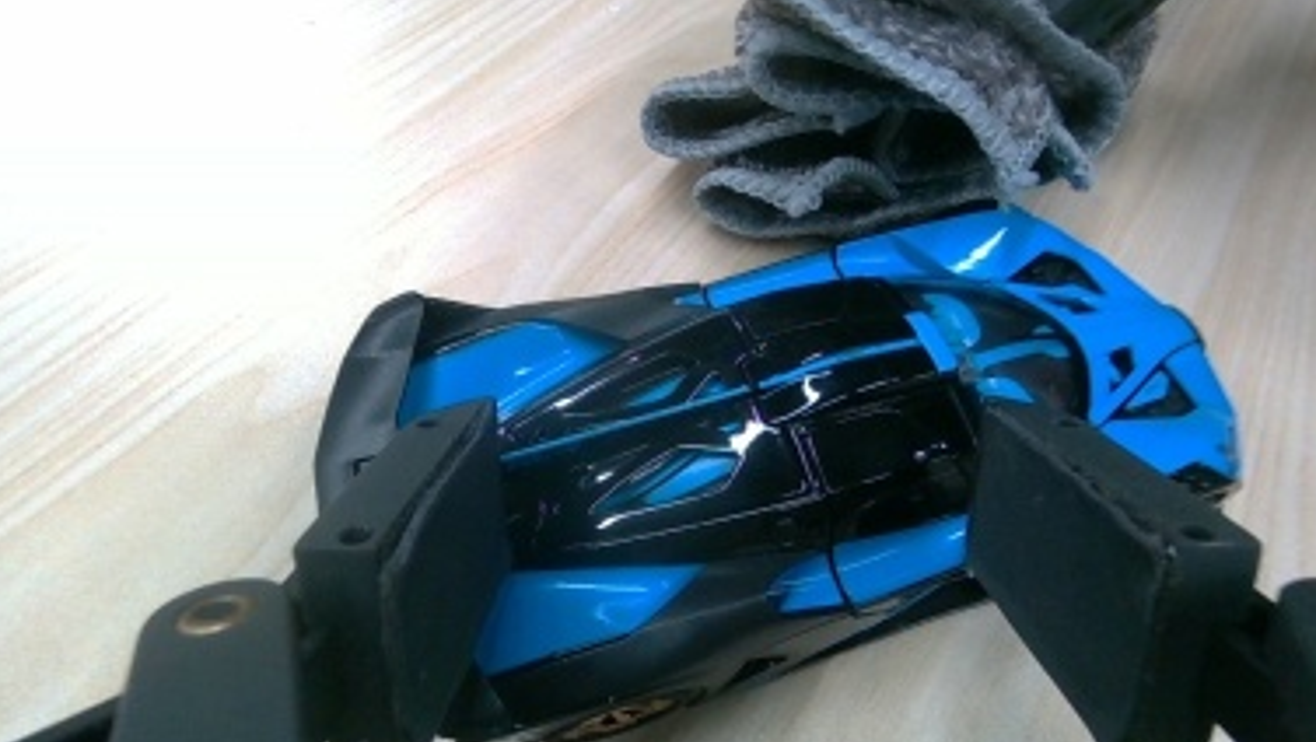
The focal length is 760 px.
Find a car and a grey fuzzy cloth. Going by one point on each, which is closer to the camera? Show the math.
Car: pixel (740, 414), depth ≈ 9.8 cm
Grey fuzzy cloth: pixel (904, 64), depth ≈ 11.9 cm
Comparison: 9.8 < 11.9
Answer: car
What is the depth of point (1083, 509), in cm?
7.1
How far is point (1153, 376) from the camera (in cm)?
13.0
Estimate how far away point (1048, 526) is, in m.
0.077
